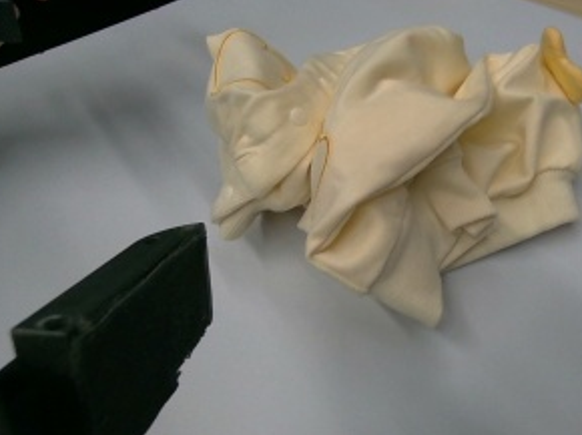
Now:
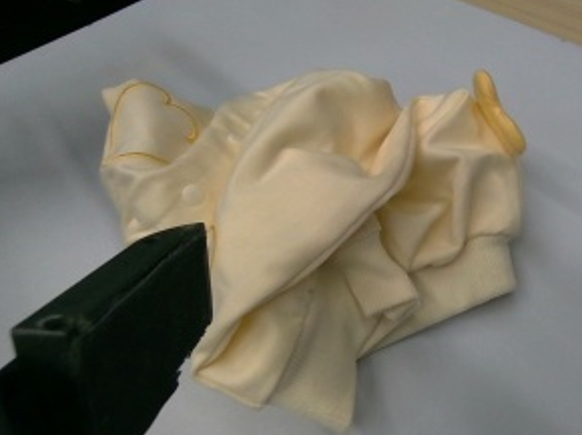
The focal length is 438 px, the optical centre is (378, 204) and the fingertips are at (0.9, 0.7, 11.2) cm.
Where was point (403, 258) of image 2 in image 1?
[480, 184]
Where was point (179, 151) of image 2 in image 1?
[282, 83]
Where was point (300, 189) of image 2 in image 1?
[402, 107]
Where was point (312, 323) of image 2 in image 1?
[407, 226]
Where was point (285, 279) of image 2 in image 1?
[392, 178]
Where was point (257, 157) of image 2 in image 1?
[362, 82]
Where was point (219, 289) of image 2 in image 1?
[333, 185]
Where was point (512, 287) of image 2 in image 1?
[576, 217]
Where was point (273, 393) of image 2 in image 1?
[377, 280]
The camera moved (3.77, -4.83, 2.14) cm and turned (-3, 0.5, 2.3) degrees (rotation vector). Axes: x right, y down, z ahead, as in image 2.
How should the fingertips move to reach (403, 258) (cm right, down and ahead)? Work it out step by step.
Same point in image 1: (480, 184)
Lens distortion: small
Without the rotation = (480, 184) rotated by (3, -0.5, -2.3) degrees = (475, 157)
Parallax in y = 157 - 258 = -101 px
Pixels from centre = 157 - 204 = -47 px
Depth = (focal length * move down - pixels from centre * move ahead) / parallax = (438 * (-4.83) - (-47) * 2.14) / (-101) = (-2115.54 - (-100.58)) / (-101) = -2014.96 / (-101) = 20.0 cm
Right of the camera = (x - centre x) * depth / focal length = (403 - 378) * 20.0 / 438 = 1.1 cm
Down from the camera = (y - centre y) * depth / focal length = (258 - 204) * 20.0 / 438 = 2.5 cm
Offset = (right, down, depth) - fingertips = (1.1, 2.5, 20.0) - (0.9, 0.7, 11.2) = (0.2, 1.8, 8.8) cm
Would the fingertips close on that exact spot? no
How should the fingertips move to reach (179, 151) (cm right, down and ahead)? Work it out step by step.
Same point in image 1: (282, 83)
Lens distortion: small
Without the rotation = (282, 83) rotated by (3, -0.5, -2.3) degrees = (271, 62)
Parallax in x = 271 - 179 = 92 px
Pixels from centre = 271 - 378 = -107 px
Depth = (focal length * move right - pixels from centre * move ahead) / parallax = (438 * 3.77 - (-107) * 2.14) / 92 = (1651.26 - (-228.98)) / 92 = 1880.24 / 92 = 20.4 cm
Right of the camera = (x - centre x) * depth / focal length = (179 - 378) * 20.4 / 438 = -9.3 cm
Down from the camera = (y - centre y) * depth / focal length = (151 - 204) * 20.4 / 438 = -2.5 cm
Offset = (right, down, depth) - fingertips = (-9.3, -2.5, 20.4) - (0.9, 0.7, 11.2) = (-10.2, -3.2, 9.2) cm
Would the fingertips close on that exact spot? no
